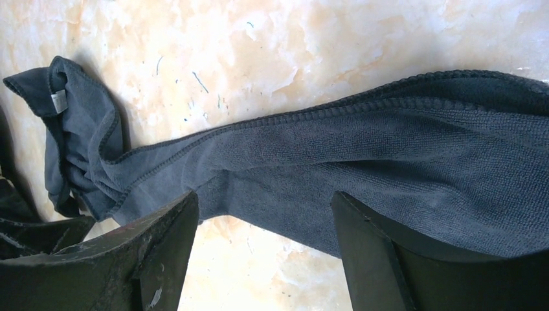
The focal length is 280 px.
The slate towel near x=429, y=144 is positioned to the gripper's right.
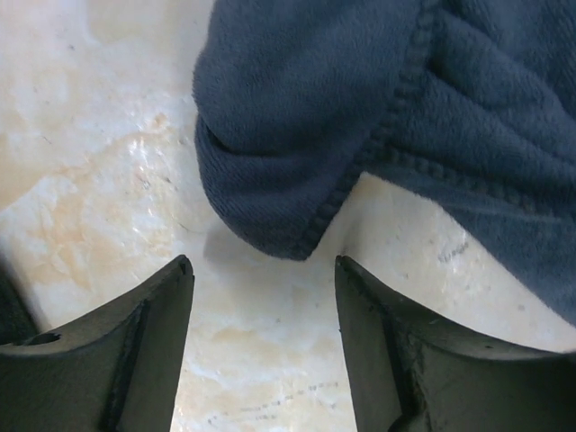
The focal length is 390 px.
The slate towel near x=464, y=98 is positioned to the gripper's right.
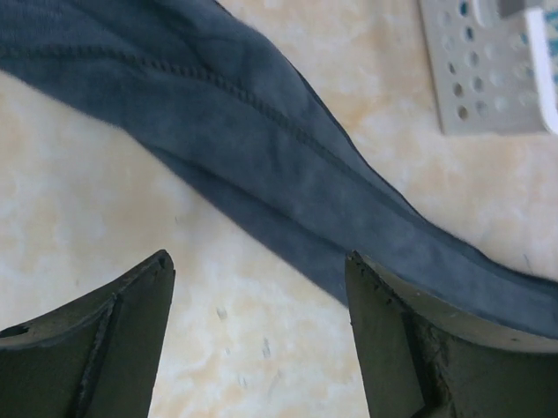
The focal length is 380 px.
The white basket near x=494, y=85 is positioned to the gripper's right.
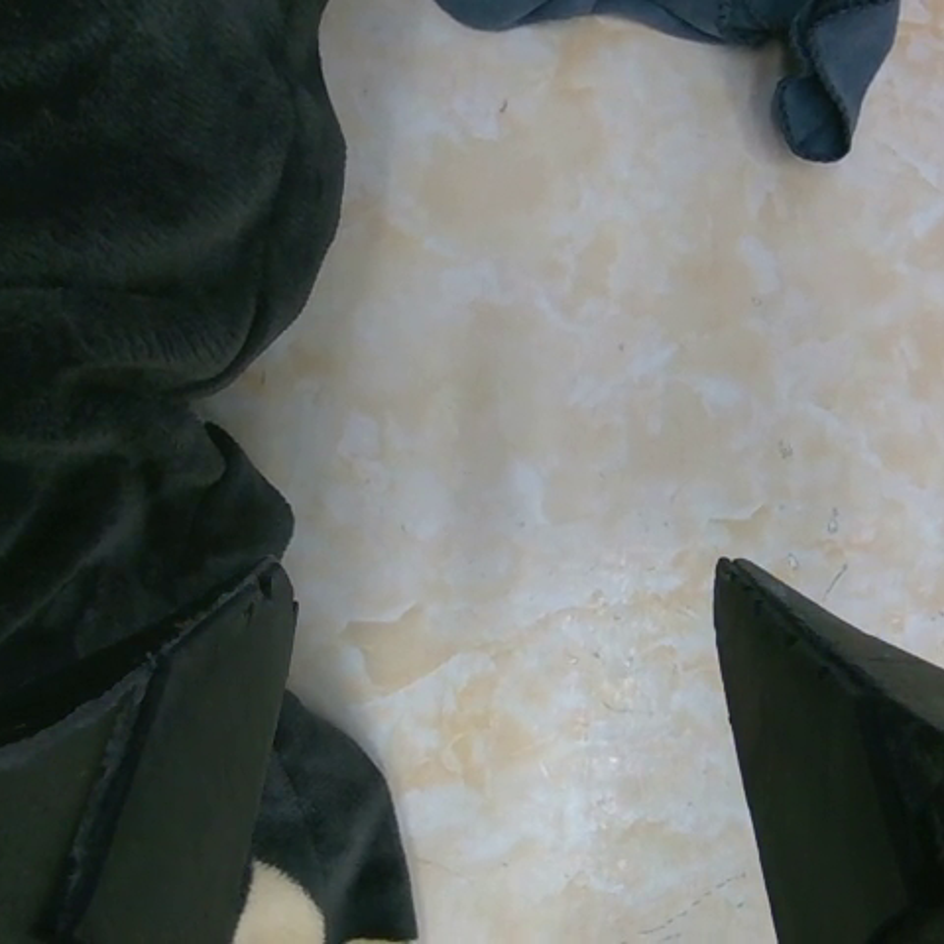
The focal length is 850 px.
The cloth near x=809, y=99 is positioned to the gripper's right.
